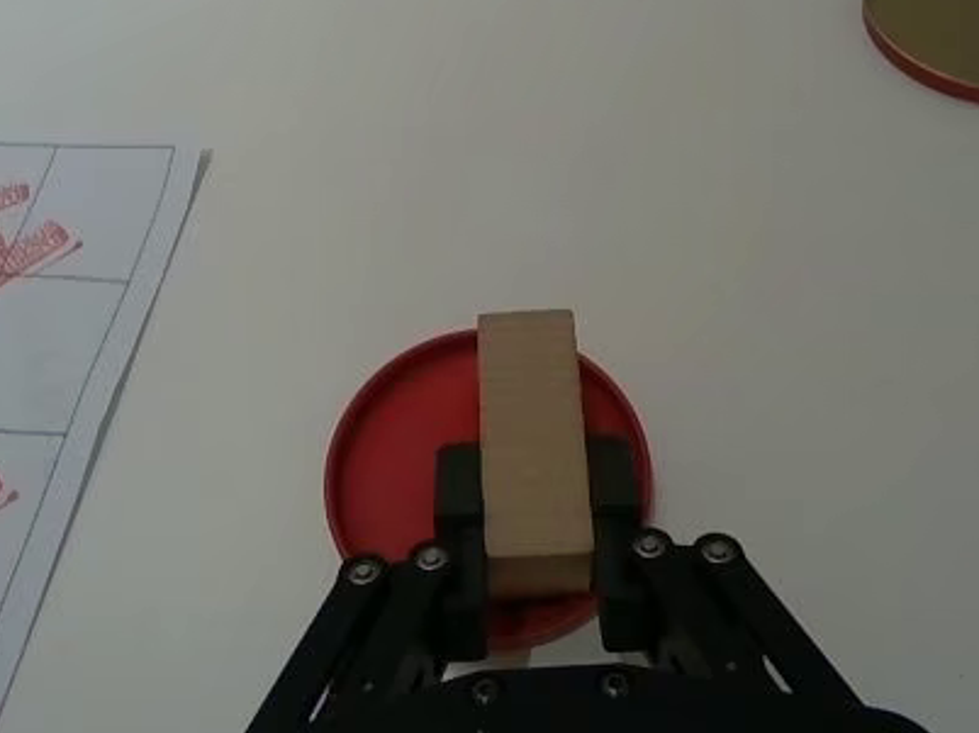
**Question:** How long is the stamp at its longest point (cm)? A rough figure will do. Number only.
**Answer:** 5

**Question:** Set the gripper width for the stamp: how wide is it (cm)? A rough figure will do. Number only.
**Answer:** 2

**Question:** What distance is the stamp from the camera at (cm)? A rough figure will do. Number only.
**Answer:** 17

